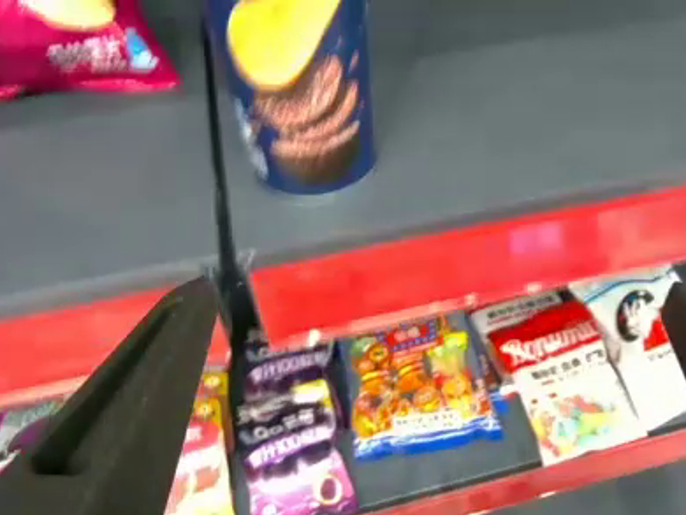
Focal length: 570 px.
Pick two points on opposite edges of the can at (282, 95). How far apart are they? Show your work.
Physical span ≈ 5.9 cm
Edges: (233, 98), (368, 91)
Span in the image = sqrt((368 - 233)^2 + (98 - 91)^2) = 135 px
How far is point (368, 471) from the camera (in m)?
0.622
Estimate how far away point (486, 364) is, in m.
0.674
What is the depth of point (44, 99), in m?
0.341
